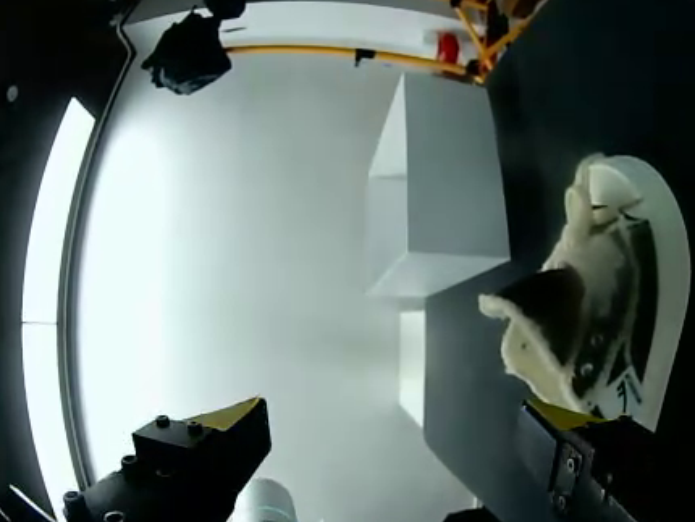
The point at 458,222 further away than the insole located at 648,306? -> yes
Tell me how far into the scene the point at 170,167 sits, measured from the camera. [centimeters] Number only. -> 168.1
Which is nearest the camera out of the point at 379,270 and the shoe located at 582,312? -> shoe located at 582,312
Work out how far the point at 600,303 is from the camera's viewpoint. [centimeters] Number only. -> 16.1
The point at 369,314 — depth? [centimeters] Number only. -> 163.8
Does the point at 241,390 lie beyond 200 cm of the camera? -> no
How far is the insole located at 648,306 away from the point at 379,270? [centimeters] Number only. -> 61.8
